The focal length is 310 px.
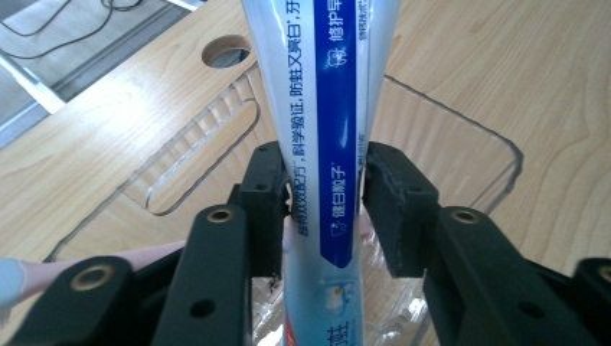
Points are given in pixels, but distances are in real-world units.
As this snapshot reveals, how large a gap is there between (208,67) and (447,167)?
0.24 m

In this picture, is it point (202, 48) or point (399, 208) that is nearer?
point (399, 208)

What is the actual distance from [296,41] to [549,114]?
0.23 meters

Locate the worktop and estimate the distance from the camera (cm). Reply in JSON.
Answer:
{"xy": [554, 80], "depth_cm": 24.0}

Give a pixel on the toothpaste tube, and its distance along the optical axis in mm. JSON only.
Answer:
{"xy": [327, 136], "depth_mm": 83}

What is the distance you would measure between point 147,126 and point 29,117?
129.3 cm

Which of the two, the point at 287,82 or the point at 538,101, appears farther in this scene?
the point at 538,101

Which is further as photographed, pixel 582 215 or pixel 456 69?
pixel 456 69

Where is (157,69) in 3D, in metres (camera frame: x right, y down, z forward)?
(-0.141, -0.099, 0.297)

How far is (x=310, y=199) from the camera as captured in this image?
8.8 cm

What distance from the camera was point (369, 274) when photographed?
0.591 ft

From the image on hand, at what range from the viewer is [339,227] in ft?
0.29

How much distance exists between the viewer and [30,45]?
1.40m

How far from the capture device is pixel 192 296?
5.2 centimetres

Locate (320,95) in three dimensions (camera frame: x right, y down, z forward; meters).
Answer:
(0.004, -0.020, 0.080)

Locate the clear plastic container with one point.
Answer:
[461,136]

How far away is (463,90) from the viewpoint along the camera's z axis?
0.24m

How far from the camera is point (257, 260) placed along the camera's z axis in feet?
0.26

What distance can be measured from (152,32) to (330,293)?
1574 mm

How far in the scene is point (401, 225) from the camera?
0.251 ft
